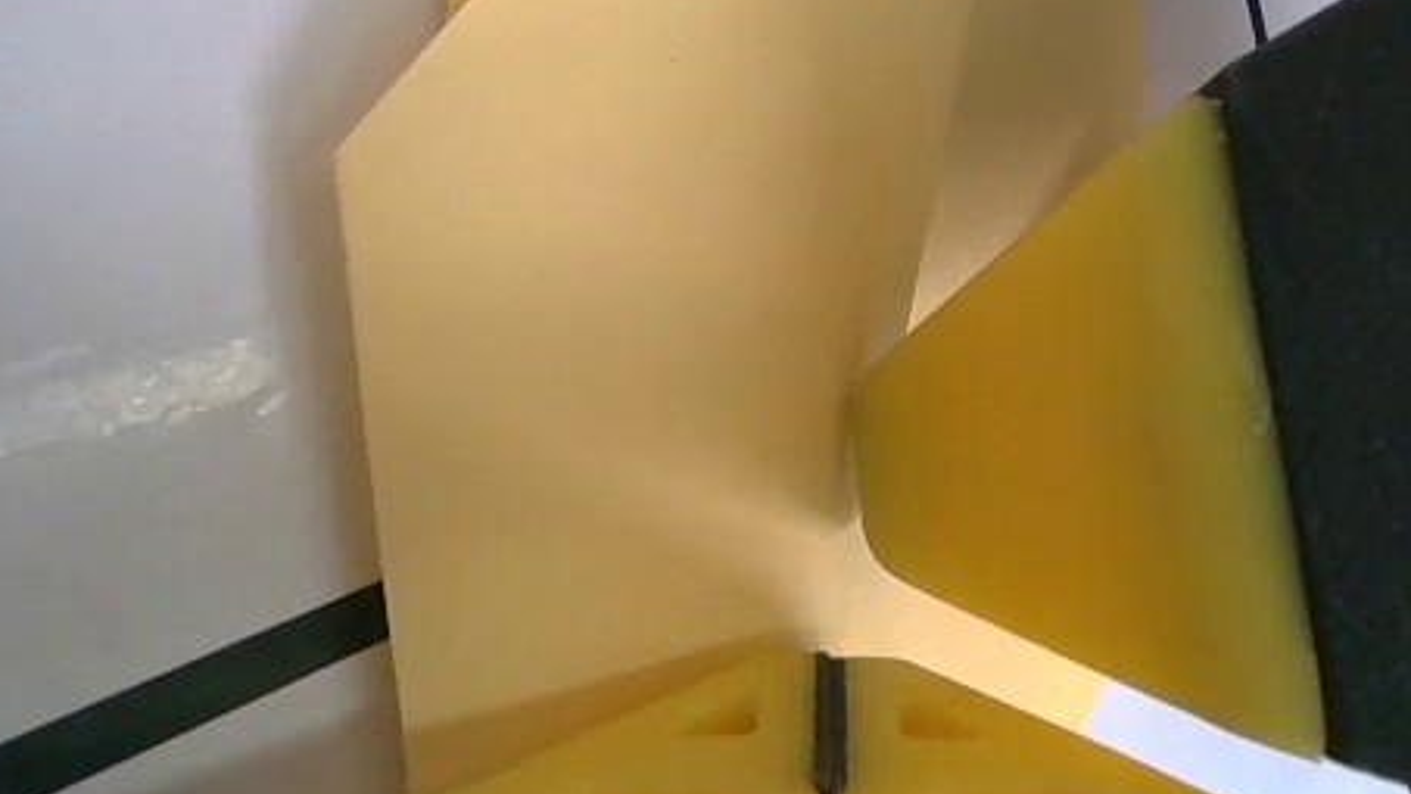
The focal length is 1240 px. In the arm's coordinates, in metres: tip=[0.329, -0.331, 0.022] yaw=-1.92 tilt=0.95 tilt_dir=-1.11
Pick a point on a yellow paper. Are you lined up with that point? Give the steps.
Yellow paper: pixel (636, 207)
Where the gripper would land, going straight down: (832, 717)
Gap right in the image ~ -0.012 m
Gap up in the image ~ 0.040 m
Image right, in the arm's axes = (cos(yaw), sin(yaw)) = (cos(-1.92), sin(-1.92)) = (-0.342, -0.940)
Image up, in the arm's axes = (-sin(yaw), cos(yaw)) = (0.940, -0.342)
Move = gap right * image right + gap up * image up = -0.012 * (-0.342, -0.940) + 0.040 * (0.940, -0.342) = (0.042, -0.002) m
Target = tip + move = (0.329, -0.331) + (0.042, -0.002) = (0.371, -0.333) m
Length of the move = sqrt(0.042**2 + (-0.002)**2) = 0.042 m
Lined up (within 0.02 m)? 0.042 >= 0.02, so no
